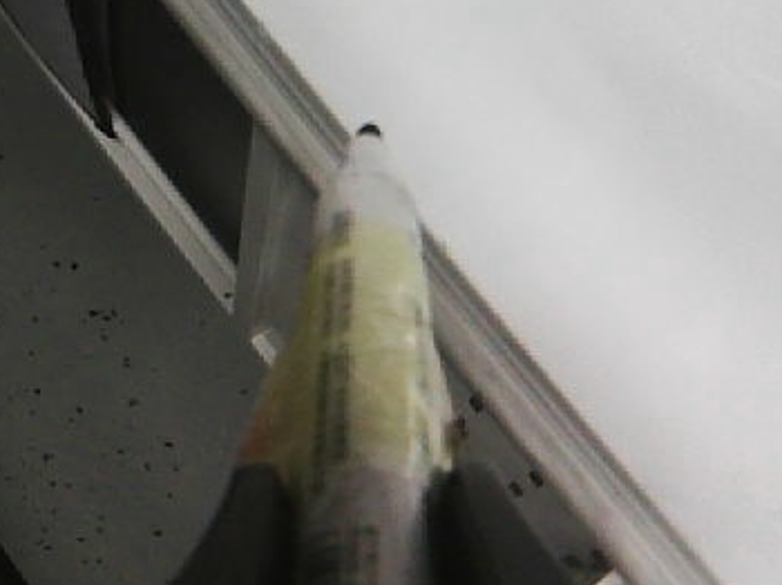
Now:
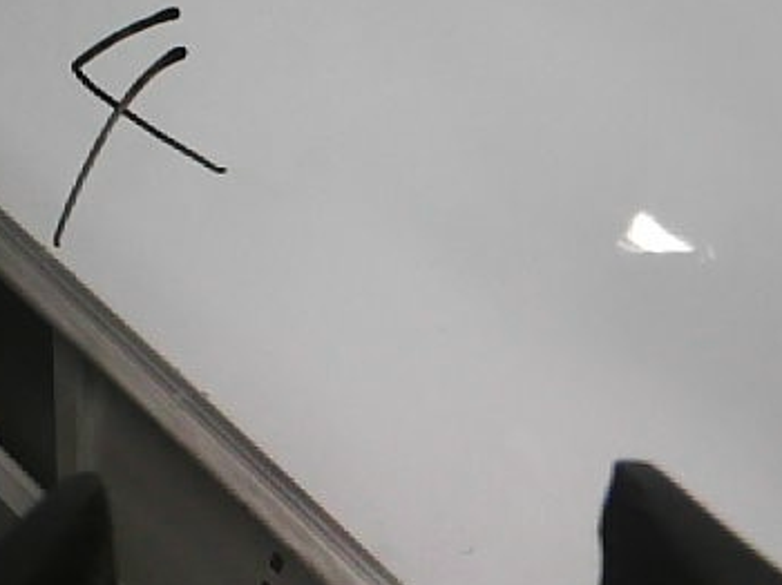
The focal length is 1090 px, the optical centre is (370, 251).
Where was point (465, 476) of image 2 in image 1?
out of view
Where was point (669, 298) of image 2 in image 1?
out of view
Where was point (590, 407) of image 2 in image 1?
out of view
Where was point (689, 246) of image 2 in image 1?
out of view
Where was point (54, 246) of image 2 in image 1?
[277, 21]
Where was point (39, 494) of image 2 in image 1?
[224, 261]
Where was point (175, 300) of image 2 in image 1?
[425, 119]
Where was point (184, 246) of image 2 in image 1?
[448, 49]
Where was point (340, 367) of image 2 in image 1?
[640, 250]
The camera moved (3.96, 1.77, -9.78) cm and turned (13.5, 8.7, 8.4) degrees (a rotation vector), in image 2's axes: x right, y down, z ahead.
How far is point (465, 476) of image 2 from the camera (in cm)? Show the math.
In image 1: out of view, so can't triangulate
Estimated depth ≈ 35.6 cm
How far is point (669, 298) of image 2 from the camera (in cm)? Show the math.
In image 1: out of view, so can't triangulate
Estimated depth ≈ 33.0 cm
